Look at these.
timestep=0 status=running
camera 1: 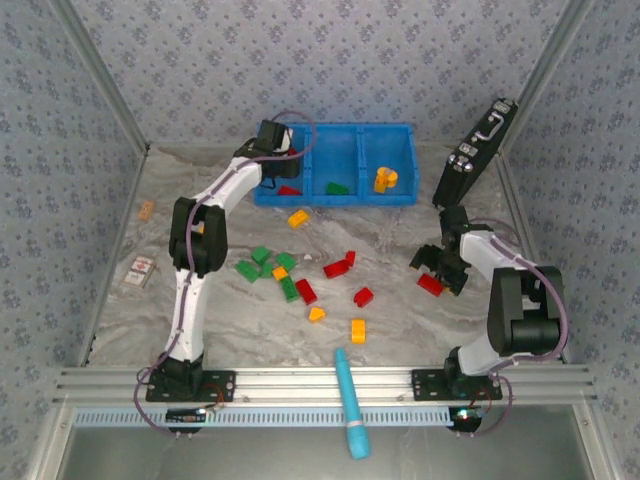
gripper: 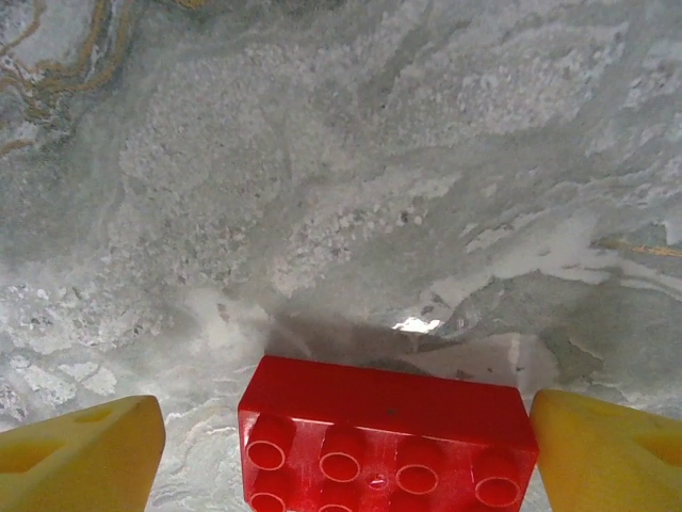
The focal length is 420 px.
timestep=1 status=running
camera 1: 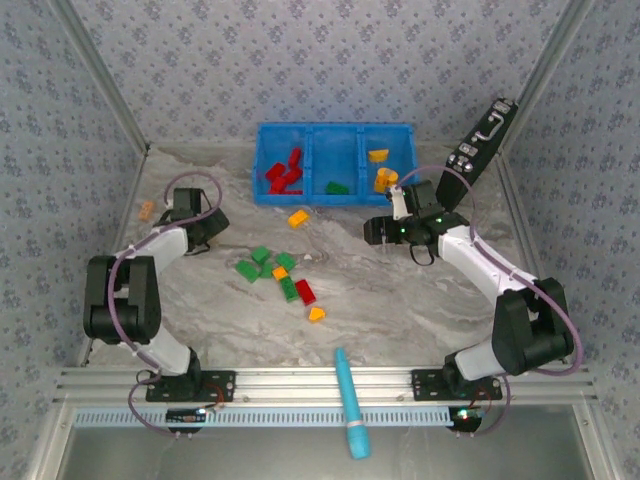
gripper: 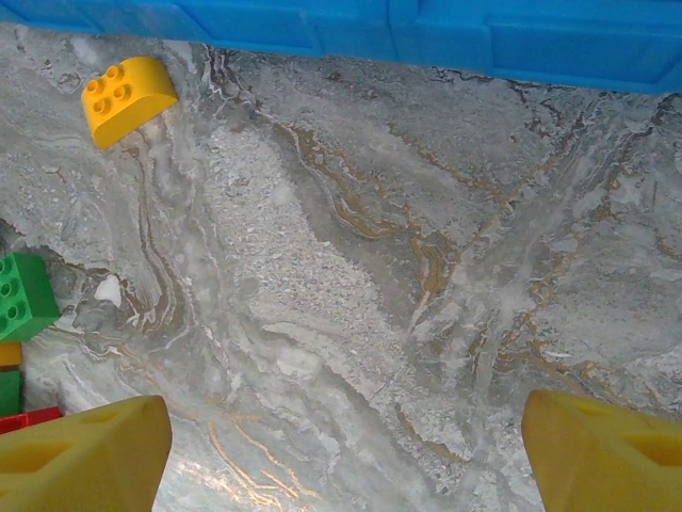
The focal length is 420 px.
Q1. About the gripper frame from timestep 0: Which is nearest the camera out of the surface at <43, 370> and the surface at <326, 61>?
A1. the surface at <326, 61>

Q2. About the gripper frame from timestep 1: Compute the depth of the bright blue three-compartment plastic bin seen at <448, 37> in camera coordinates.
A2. around 0.172 m

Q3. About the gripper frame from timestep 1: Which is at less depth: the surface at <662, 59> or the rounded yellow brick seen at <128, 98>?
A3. the surface at <662, 59>

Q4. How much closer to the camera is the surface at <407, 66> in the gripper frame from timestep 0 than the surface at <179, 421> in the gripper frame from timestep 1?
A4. 0.156 m

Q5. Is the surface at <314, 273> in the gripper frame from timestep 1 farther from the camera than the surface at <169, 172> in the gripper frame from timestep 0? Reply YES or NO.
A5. YES

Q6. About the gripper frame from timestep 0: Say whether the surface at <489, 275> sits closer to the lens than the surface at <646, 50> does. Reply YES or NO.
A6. NO

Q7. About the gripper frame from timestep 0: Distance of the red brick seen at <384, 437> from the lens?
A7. around 0.088 m

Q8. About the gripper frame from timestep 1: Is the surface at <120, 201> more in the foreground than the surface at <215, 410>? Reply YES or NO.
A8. NO

